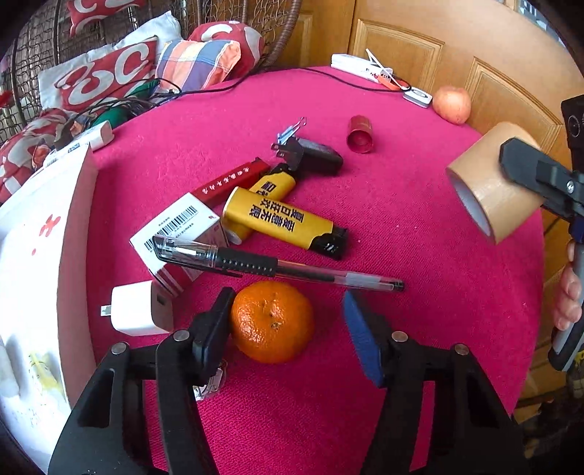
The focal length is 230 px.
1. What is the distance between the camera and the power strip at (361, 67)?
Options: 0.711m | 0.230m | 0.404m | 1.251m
0.404m
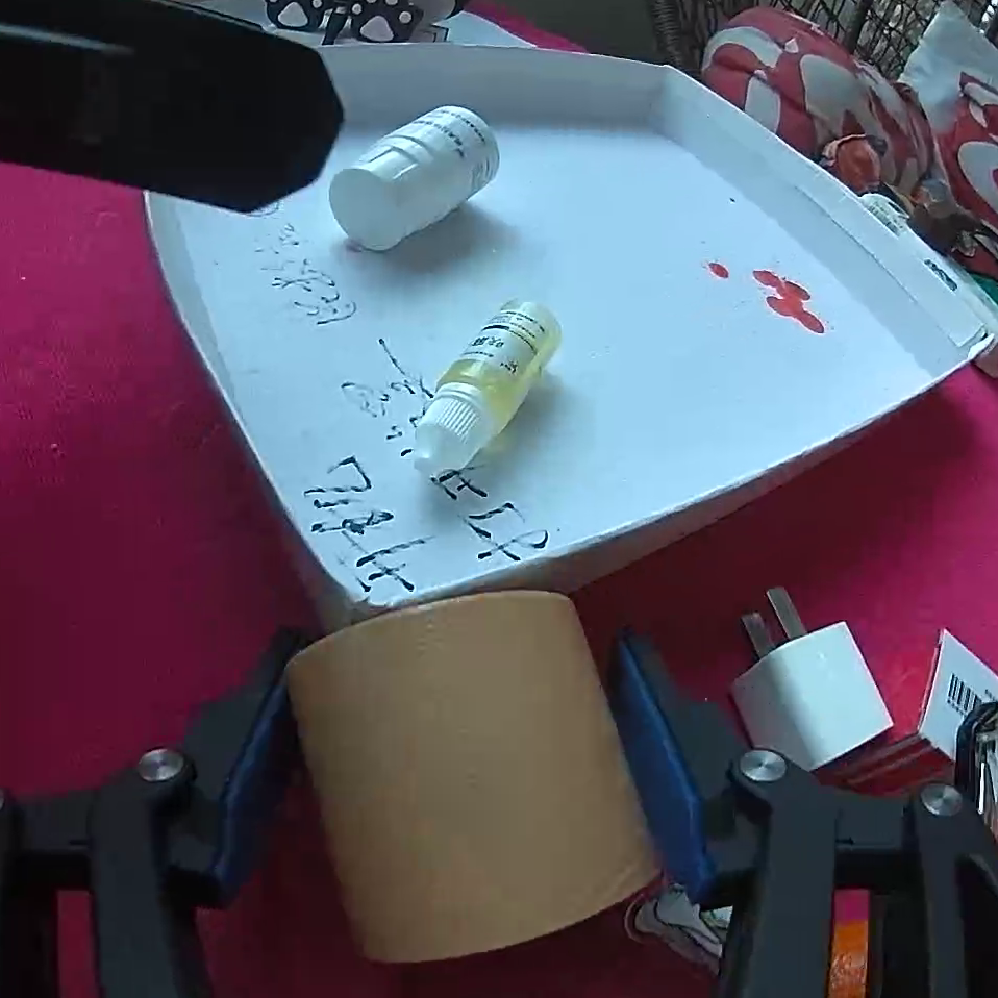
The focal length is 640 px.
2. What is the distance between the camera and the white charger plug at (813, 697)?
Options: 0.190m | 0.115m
0.115m
